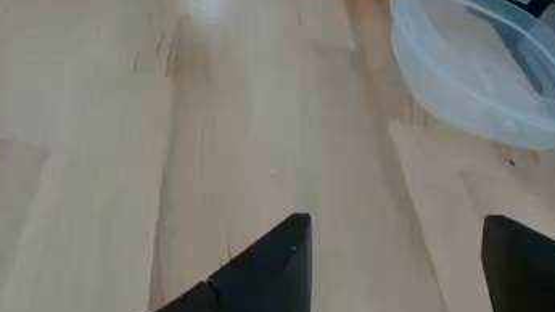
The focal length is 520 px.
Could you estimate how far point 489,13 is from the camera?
0.485m

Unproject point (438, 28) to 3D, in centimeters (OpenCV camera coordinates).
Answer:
(15.6, -12.4, 48.8)

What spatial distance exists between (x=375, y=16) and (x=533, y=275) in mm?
414

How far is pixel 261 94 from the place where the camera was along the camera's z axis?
1.056 ft

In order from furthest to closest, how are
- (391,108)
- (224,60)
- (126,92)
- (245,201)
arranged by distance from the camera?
1. (391,108)
2. (224,60)
3. (126,92)
4. (245,201)

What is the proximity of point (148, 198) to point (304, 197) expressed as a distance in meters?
0.078

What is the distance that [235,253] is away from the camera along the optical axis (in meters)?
0.235

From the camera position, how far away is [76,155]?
244 millimetres

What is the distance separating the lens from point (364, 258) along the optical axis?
0.256 m

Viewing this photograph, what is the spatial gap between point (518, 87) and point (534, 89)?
2.3 centimetres

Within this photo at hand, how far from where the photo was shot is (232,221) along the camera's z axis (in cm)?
24.6

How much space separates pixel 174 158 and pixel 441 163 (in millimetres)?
176

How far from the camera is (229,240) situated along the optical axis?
23.8cm

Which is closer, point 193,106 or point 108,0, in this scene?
point 193,106

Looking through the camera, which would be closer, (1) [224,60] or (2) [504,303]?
(2) [504,303]

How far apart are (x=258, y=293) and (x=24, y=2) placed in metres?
0.290

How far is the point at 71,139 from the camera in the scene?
249 mm

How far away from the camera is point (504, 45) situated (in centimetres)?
52.5

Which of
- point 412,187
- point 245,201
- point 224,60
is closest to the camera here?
point 245,201

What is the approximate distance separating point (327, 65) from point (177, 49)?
0.352 ft

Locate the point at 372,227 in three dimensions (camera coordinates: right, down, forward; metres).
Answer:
(0.051, 0.038, 0.274)

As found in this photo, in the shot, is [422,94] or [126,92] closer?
[126,92]

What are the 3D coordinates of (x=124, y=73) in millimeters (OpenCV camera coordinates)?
(-80, -44, 293)
